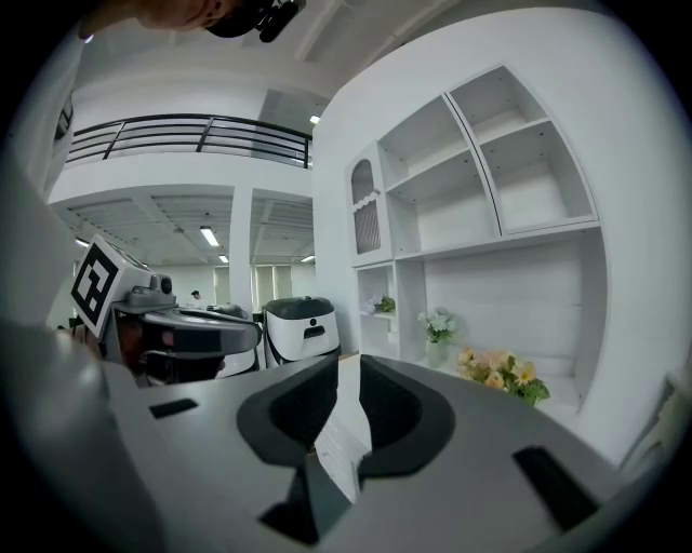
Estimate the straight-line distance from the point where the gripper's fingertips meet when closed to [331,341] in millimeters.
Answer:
1214

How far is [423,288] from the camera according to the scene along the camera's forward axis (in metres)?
0.805

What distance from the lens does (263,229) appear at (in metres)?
3.173

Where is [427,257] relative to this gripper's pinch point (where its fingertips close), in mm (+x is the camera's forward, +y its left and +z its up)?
(550, -340, 135)

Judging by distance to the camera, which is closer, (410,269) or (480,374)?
(480,374)

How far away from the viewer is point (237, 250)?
1532 mm

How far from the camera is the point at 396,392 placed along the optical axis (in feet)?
0.224

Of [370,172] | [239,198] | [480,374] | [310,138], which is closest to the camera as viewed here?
[480,374]

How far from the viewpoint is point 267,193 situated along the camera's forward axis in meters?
1.809

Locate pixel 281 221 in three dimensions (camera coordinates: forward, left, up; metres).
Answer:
(3.121, 1.402, 1.128)

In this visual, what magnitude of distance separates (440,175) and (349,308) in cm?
118.3

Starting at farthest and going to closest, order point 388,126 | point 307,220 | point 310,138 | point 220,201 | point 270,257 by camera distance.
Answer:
point 270,257, point 307,220, point 310,138, point 220,201, point 388,126

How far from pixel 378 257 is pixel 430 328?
15.54 inches

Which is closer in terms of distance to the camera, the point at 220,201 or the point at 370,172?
the point at 370,172

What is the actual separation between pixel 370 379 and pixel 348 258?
4.400 ft

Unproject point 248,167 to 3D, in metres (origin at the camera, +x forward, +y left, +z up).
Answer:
(1.586, 1.242, 1.332)

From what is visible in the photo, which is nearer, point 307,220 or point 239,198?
point 239,198

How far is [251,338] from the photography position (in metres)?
0.133

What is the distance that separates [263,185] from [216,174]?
0.575 metres

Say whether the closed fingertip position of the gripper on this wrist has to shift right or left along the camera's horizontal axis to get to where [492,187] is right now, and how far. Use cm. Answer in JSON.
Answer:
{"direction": "right", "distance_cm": 43.0}

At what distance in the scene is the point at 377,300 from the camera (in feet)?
2.689

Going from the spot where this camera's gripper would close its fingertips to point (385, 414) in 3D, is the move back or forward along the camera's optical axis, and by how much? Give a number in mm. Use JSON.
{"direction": "back", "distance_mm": 33}

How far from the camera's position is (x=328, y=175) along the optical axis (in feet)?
5.536

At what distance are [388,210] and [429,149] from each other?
477 millimetres

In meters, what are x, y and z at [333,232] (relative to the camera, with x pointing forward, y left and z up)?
(1.613, 0.164, 0.445)

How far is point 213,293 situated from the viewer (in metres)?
4.813

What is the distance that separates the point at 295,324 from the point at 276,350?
0.257m
